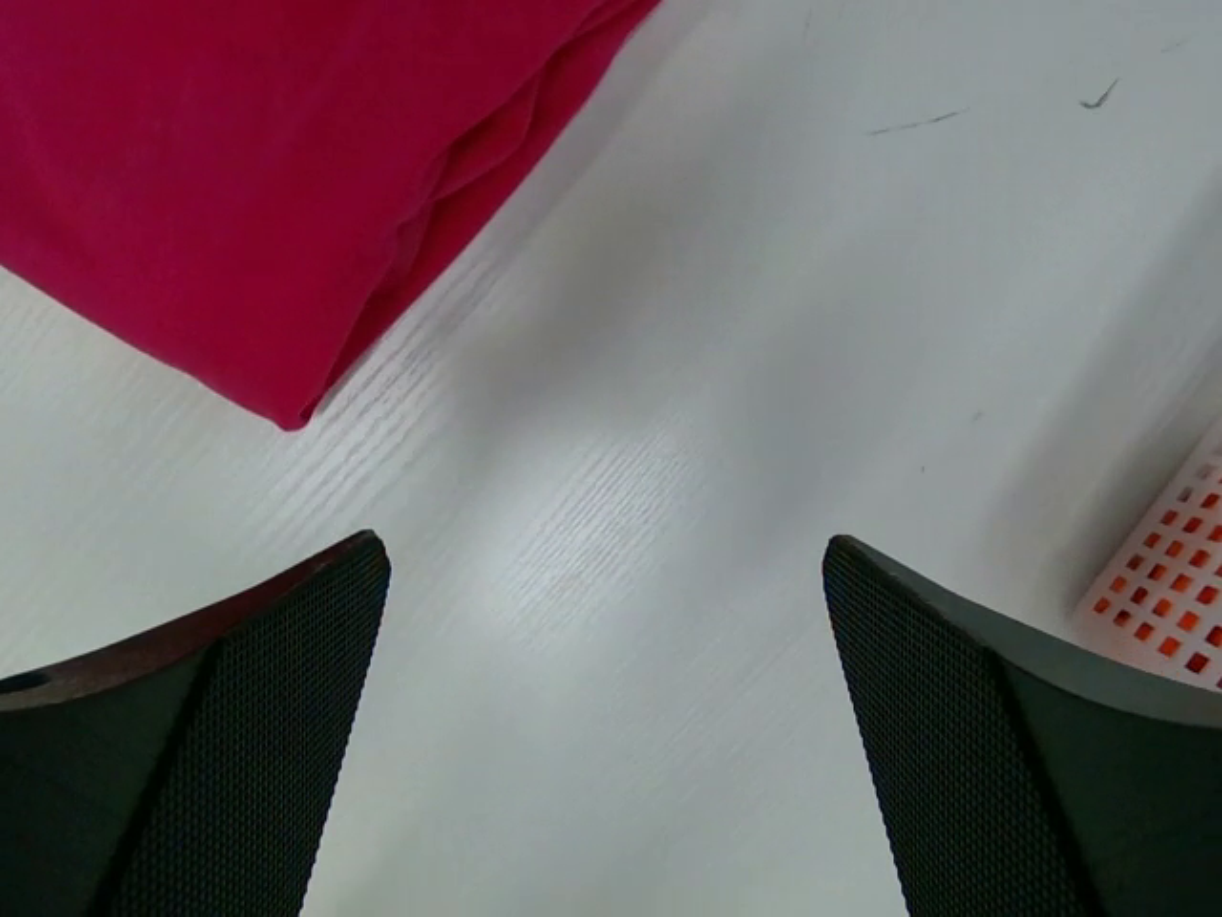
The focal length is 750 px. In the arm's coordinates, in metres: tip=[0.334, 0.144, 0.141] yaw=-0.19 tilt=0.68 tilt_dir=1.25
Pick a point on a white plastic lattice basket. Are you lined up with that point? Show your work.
White plastic lattice basket: pixel (1165, 612)
Where the gripper would land if lowered vertically: (571, 437)
Offset right in the image ≈ 0.216 m
Offset up in the image ≈ -0.062 m
Image right, in the arm's axes = (cos(yaw), sin(yaw)) = (cos(-0.19), sin(-0.19)) = (0.982, -0.189)
Image up, in the arm's axes = (-sin(yaw), cos(yaw)) = (0.189, 0.982)
Move = offset right × image right + offset up × image up = 0.216 × (0.982, -0.189) + (-0.062) × (0.189, 0.982) = (0.200, -0.102) m
Goal = tip + move = (0.334, 0.144) + (0.200, -0.102) = (0.534, 0.042) m
Distance to move = √(0.200² + (-0.102)²) = 0.225 m
Lined up (within 0.02 m)? 0.225 ≥ 0.02, so no
